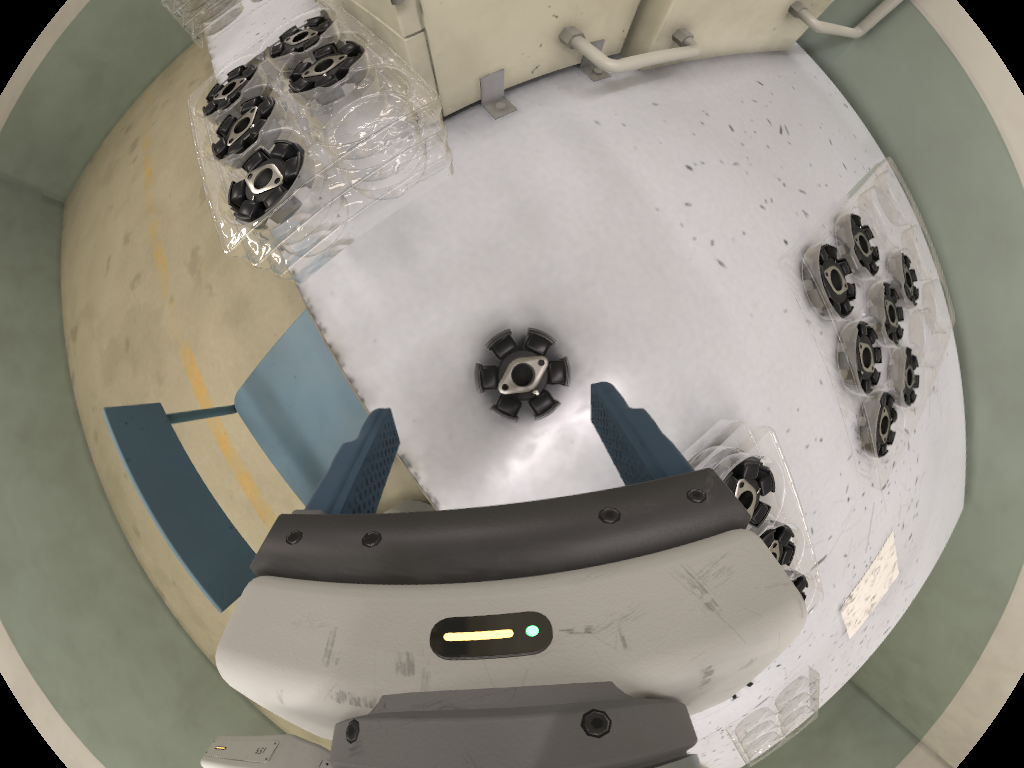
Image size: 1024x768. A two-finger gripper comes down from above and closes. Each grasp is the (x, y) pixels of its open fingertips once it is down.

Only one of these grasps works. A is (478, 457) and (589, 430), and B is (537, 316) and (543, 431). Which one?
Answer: B

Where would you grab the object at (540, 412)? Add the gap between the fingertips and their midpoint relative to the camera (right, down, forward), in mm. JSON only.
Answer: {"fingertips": [[520, 316], [523, 432]], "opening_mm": 88, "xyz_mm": [8, -7, 267]}

